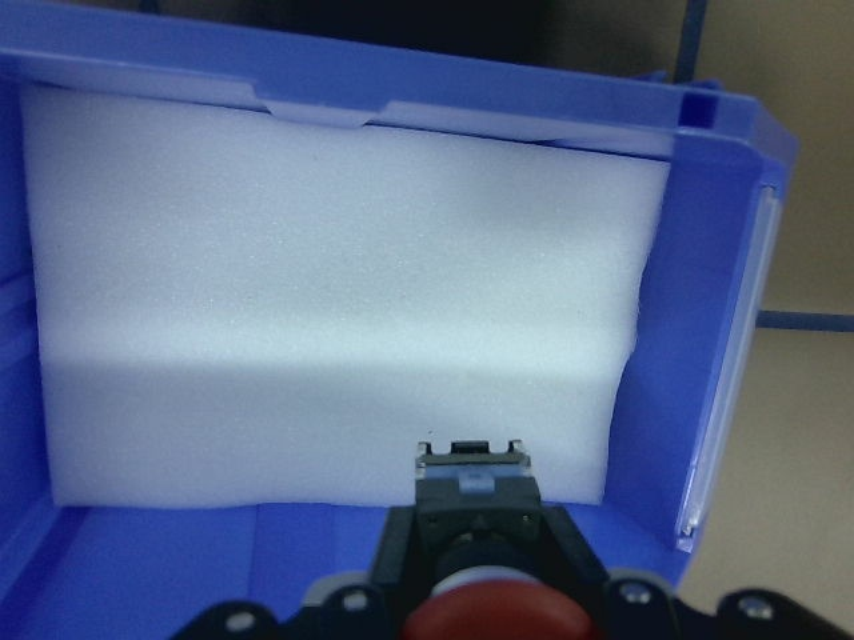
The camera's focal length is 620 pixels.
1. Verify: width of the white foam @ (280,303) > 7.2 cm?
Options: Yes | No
Yes
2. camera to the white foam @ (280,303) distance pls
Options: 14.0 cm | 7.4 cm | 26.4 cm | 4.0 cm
26.4 cm
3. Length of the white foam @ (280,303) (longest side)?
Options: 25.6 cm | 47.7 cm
25.6 cm
